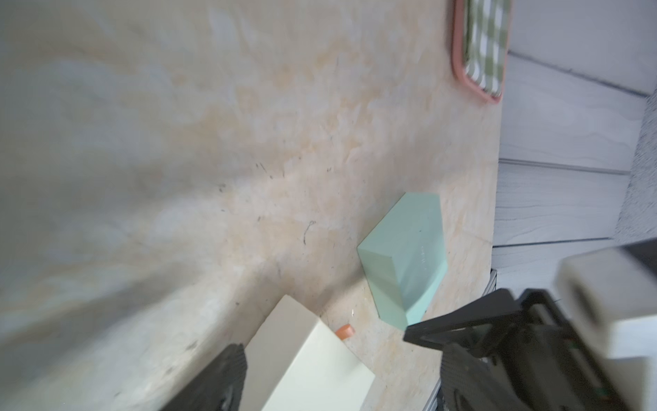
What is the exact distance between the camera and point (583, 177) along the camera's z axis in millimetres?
495

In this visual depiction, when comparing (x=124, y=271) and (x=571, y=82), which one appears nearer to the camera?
(x=124, y=271)

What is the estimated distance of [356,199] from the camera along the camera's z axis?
0.634 feet

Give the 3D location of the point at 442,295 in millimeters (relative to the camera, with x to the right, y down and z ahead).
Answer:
(183, 135, 362)

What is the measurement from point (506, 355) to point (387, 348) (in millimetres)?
124

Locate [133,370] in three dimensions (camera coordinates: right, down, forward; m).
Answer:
(-0.083, 0.065, 0.098)

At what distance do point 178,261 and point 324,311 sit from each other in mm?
109

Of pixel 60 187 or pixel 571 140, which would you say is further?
pixel 571 140

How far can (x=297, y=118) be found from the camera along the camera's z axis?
5.78 inches

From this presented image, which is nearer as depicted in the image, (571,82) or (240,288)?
(240,288)

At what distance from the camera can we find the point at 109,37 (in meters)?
0.090

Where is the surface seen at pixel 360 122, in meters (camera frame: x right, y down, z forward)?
(0.026, -0.061, 0.189)

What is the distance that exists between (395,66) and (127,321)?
0.246 metres

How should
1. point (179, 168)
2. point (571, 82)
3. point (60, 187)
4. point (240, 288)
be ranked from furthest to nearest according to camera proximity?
point (571, 82)
point (240, 288)
point (179, 168)
point (60, 187)

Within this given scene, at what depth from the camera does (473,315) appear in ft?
0.499

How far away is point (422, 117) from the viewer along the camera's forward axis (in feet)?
0.853

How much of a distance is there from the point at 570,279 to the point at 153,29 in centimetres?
19.7

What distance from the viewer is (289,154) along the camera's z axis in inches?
5.70

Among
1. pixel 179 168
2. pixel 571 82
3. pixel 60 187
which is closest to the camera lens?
pixel 60 187

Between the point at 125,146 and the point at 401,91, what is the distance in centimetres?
21.4

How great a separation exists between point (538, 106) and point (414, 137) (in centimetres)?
44.8

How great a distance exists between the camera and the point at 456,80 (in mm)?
315

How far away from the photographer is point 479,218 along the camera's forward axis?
47.2cm
